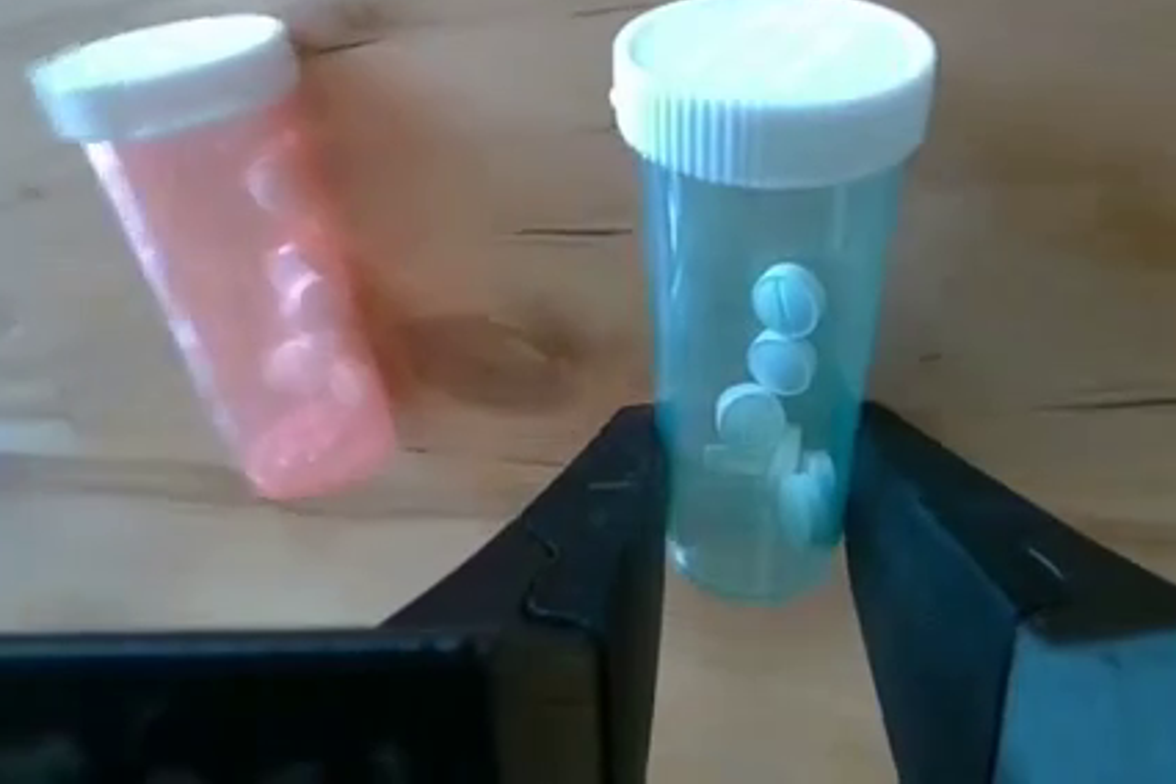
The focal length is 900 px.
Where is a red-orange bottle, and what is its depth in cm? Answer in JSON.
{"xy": [227, 247], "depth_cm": 11.9}
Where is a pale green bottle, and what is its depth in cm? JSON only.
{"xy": [763, 346], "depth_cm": 8.2}
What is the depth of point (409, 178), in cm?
11.5
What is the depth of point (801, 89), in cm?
6.9
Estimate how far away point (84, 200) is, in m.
0.142
